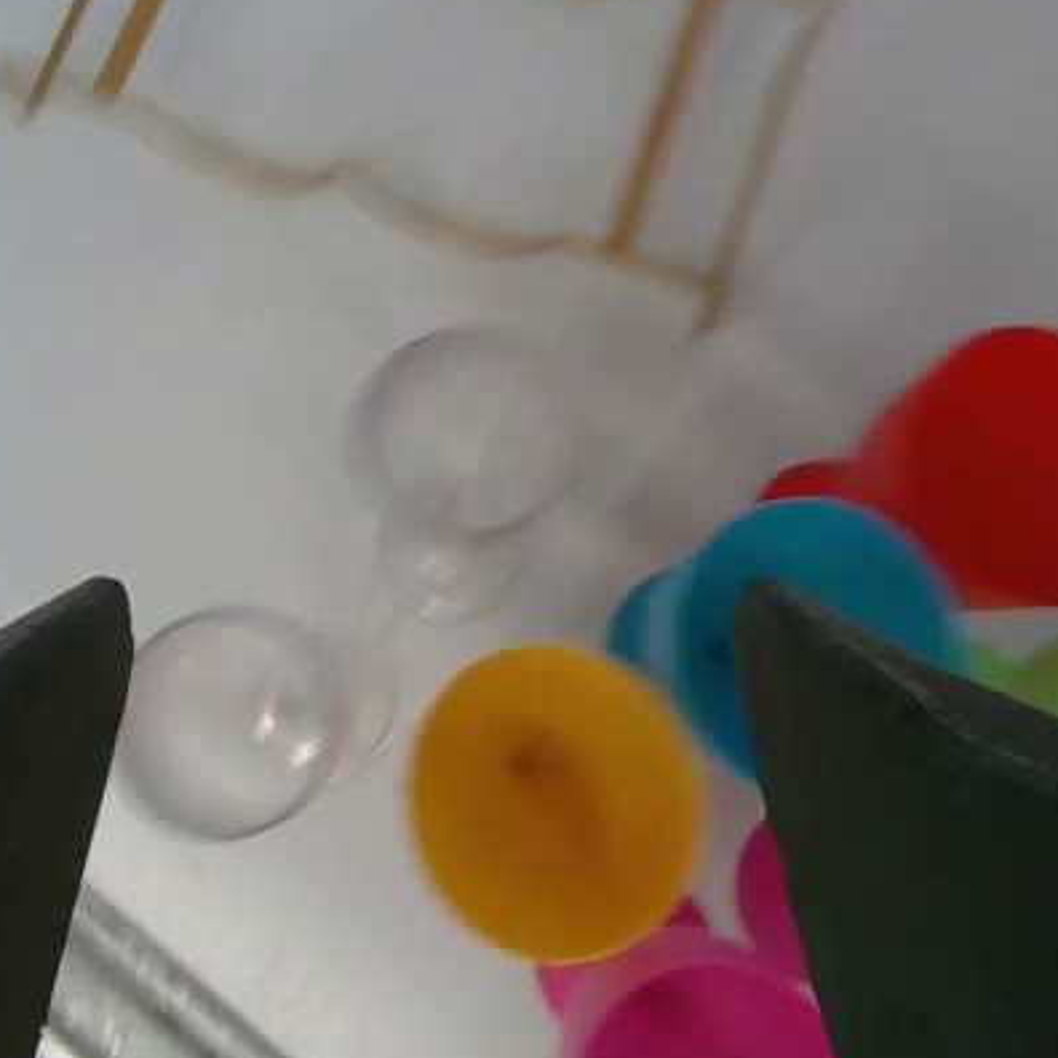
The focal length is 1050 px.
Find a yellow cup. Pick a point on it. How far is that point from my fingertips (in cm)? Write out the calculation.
Where the fingertips would meet: pixel (430, 596), depth ≈ 14.9 cm
Yellow cup: pixel (557, 773), depth ≈ 33.7 cm
Ahead = object depth − fingertip depth = 33.7 − 14.9 = 18.8 cm
Right of the fingertips ≈ 3.8 cm
Down from the fingertips ≈ 7.9 cm
Total distance = √(ahead² + right² + down²) = √(18.8² + 3.8² + 7.9²) = 20.7 cm
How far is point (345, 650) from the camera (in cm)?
45.8
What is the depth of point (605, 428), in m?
0.476
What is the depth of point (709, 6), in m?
0.518
